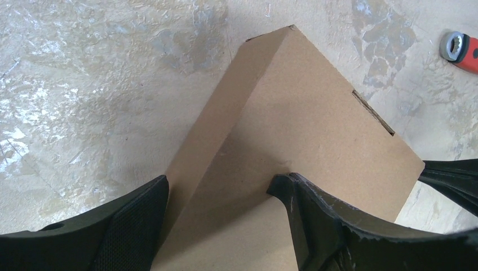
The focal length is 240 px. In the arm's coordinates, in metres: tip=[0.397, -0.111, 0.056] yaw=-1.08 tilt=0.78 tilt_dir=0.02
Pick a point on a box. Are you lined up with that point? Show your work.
Box: pixel (286, 121)
Going straight down, the gripper lands at: (229, 177)
Offset right in the image ≈ 0.029 m
Offset up in the image ≈ 0.035 m
Image right, in the arm's axes = (cos(yaw), sin(yaw)) = (cos(-1.08), sin(-1.08)) = (0.471, -0.882)
Image up, in the arm's axes = (-sin(yaw), cos(yaw)) = (0.882, 0.471)
Move = offset right × image right + offset up × image up = 0.029 × (0.471, -0.882) + 0.035 × (0.882, 0.471) = (0.045, -0.009) m
Target = tip + move = (0.397, -0.111) + (0.045, -0.009) = (0.442, -0.120) m
Distance to move = √(0.045² + (-0.009)²) = 0.046 m
Lined up (within 0.02 m)? 0.046 ≥ 0.02, so no
